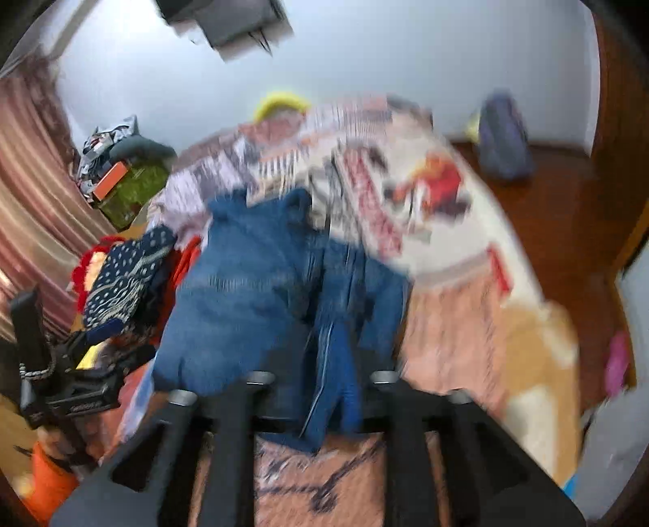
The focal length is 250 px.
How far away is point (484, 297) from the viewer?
0.24 meters

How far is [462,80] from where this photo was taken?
86.2 centimetres

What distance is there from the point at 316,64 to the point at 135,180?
4.360ft

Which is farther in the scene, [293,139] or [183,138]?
[183,138]

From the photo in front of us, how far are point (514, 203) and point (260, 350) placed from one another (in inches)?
48.57

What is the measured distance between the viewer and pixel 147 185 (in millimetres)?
1369

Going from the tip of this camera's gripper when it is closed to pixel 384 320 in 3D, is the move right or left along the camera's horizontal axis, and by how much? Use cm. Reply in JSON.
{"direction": "right", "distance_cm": 7.0}

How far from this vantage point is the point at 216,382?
195 mm

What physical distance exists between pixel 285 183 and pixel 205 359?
1.313ft

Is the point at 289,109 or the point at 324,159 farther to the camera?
the point at 289,109

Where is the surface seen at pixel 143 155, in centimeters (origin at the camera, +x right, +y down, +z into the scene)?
(-117.9, -76.8, 126.6)

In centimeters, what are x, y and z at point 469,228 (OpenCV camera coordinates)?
(22.6, -5.9, 31.8)

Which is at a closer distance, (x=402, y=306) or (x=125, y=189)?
(x=402, y=306)

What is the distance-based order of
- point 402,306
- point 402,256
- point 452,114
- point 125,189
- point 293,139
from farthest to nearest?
point 125,189 → point 452,114 → point 293,139 → point 402,256 → point 402,306

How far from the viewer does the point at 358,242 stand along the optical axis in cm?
34.2

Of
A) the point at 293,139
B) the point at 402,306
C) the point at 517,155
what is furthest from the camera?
the point at 517,155

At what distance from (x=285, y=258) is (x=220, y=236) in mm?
105

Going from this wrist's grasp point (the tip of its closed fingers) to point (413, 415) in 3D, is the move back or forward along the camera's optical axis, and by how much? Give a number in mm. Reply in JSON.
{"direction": "back", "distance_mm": 73}

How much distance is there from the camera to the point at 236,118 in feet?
4.12

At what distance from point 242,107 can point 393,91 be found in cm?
85.4

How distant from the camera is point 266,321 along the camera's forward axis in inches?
8.98

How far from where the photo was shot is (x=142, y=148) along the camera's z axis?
1220 millimetres

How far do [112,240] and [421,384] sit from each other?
92.4 cm

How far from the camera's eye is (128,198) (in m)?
1.23

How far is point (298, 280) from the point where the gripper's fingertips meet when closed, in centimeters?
12.7

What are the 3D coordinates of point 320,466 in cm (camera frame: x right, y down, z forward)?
(0.4, 19.0, 18.4)

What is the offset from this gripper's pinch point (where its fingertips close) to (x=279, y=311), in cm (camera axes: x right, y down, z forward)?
(-3.7, 0.4, 10.6)
